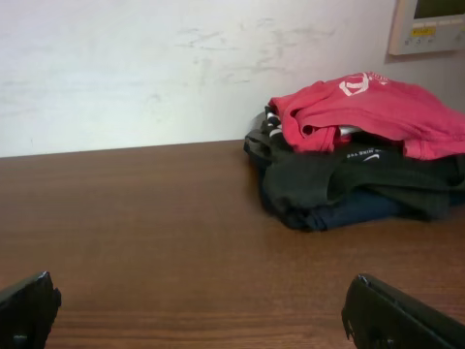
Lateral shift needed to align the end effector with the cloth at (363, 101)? 20.1 centimetres right
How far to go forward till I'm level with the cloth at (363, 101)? 32.1 centimetres
